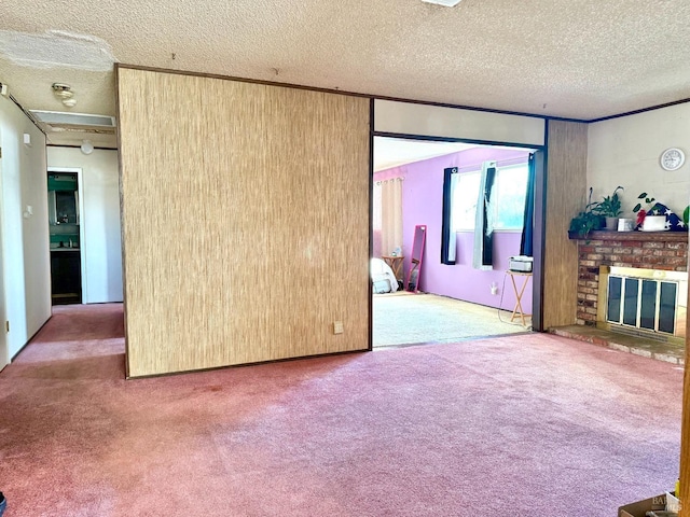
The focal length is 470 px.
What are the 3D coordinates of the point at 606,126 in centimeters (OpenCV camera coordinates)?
(292, -148, 521)

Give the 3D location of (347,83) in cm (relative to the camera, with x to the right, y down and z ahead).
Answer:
(2, -148, 394)

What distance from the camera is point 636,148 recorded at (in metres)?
4.89

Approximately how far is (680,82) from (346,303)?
342cm

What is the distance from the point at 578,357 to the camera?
167 inches

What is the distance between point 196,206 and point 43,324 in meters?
3.29

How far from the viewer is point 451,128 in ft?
15.5

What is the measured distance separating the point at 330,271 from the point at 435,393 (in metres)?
1.46

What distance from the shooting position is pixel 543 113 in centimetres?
504

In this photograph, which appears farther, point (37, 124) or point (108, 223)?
point (108, 223)

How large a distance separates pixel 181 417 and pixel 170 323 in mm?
1008

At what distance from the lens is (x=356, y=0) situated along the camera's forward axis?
252 cm

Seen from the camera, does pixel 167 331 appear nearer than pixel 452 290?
Yes

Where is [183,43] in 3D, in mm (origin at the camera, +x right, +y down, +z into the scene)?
(-1070, -1429, 3096)

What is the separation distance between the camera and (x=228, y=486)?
6.91 feet

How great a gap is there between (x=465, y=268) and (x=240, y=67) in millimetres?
5053

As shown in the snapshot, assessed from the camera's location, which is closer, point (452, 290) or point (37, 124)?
point (37, 124)

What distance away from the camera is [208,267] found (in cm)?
377

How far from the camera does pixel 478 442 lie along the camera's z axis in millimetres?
2533

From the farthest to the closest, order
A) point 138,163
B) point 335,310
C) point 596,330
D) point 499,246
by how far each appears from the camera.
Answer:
point 499,246 → point 596,330 → point 335,310 → point 138,163

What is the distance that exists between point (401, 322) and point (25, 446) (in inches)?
161

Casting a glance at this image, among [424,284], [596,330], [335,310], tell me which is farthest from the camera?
[424,284]

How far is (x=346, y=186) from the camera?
424cm
